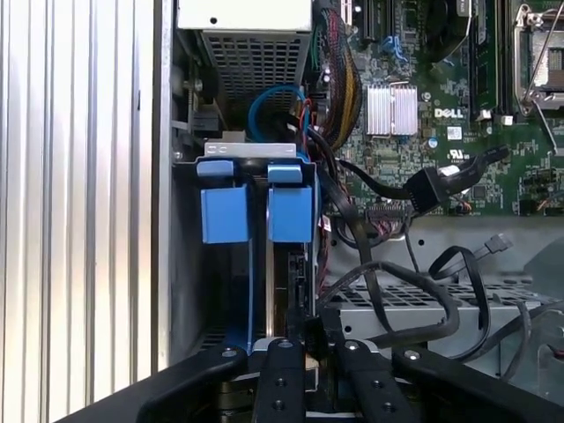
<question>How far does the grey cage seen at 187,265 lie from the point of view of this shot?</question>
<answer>7.9 in</answer>
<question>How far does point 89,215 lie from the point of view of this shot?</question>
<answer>12.7 in</answer>
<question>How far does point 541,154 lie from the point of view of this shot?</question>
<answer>12.4 in</answer>
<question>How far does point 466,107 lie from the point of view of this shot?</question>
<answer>12.2 in</answer>
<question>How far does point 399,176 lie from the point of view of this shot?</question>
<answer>12.1 in</answer>
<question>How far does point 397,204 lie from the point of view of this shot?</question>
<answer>12.1 in</answer>
